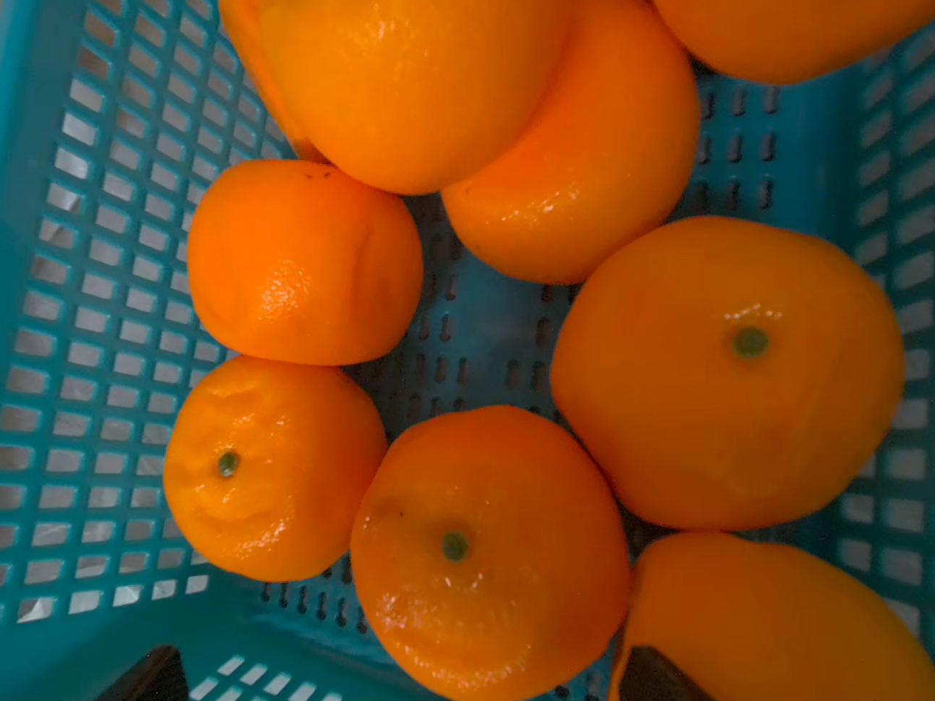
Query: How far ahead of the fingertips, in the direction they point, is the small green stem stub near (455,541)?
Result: Estimated 1.0 in.
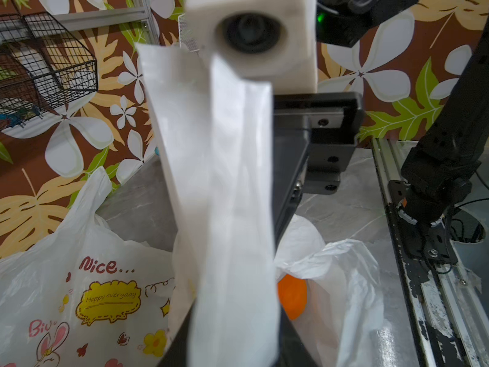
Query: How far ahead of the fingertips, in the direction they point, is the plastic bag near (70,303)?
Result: Estimated 6.3 in.
